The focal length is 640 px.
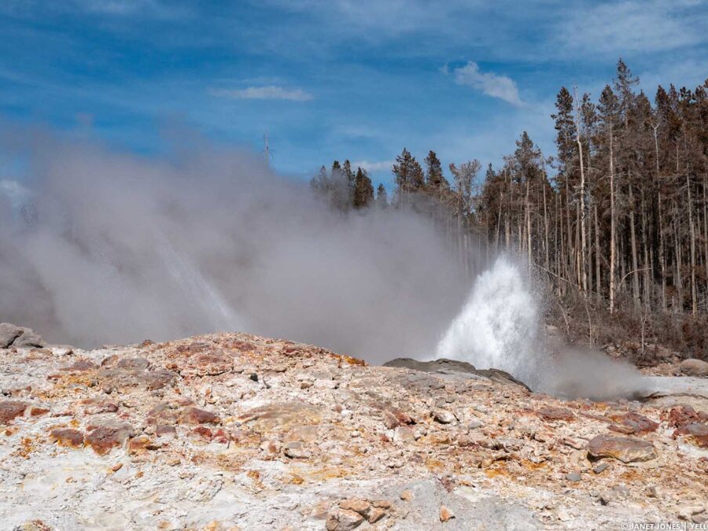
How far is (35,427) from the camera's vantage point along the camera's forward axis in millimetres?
6386

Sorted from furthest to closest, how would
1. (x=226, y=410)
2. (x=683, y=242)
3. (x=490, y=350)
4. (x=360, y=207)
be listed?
(x=360, y=207) → (x=683, y=242) → (x=490, y=350) → (x=226, y=410)

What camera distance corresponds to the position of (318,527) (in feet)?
15.9

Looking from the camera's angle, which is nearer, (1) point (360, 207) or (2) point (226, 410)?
(2) point (226, 410)

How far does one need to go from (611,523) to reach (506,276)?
45.2 ft

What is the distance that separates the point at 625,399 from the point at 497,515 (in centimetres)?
775

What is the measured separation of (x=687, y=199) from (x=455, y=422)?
24.1 metres

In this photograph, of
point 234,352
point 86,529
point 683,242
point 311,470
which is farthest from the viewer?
point 683,242

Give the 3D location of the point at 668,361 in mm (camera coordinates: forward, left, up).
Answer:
(19521, -9548, -2917)

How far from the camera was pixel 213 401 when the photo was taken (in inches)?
285

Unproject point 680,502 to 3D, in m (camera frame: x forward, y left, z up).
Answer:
(5.19, -2.63, -1.91)

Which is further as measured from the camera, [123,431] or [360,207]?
[360,207]

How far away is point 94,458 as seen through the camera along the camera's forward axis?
19.4 ft

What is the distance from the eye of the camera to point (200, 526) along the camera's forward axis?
16.0ft

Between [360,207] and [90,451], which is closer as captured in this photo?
[90,451]

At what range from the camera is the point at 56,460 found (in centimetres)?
583

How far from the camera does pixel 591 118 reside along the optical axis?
998 inches

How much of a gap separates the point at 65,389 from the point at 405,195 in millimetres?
34520

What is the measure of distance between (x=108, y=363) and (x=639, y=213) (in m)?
27.9

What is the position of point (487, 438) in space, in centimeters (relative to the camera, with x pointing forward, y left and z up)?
(650, -135, -175)

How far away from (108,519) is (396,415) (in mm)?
3173

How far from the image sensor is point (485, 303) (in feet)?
60.5

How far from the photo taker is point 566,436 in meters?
6.66
